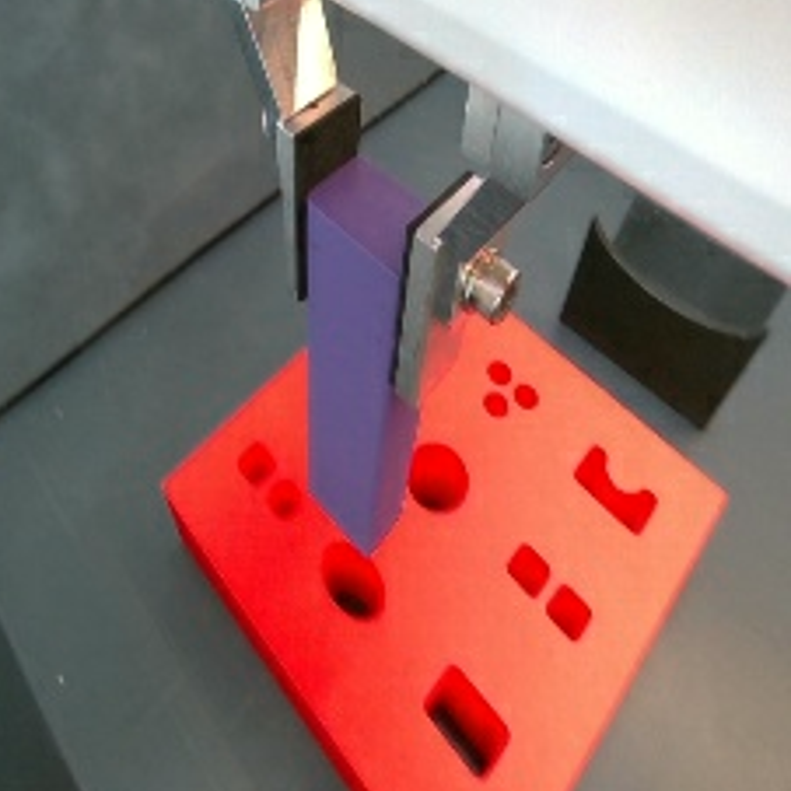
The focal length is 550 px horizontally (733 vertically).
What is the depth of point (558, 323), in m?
0.43
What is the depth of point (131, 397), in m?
0.41
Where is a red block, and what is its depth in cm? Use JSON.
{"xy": [463, 677], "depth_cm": 26.6}
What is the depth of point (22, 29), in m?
0.39
